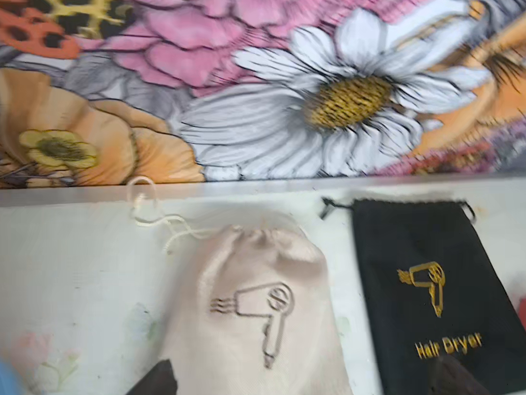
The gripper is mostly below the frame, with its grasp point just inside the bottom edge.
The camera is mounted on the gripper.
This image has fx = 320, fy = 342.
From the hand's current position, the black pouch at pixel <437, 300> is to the right.
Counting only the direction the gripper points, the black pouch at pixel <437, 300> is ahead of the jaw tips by 26.8 centimeters.
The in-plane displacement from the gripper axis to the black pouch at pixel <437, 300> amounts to 17.2 centimeters right and 22.7 centimeters down.
